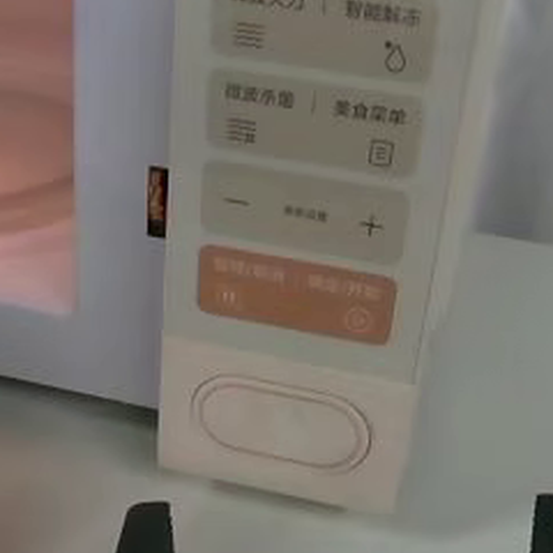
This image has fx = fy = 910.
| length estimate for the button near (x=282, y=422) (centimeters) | 5.7 |
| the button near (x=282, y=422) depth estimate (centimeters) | 28.6 |
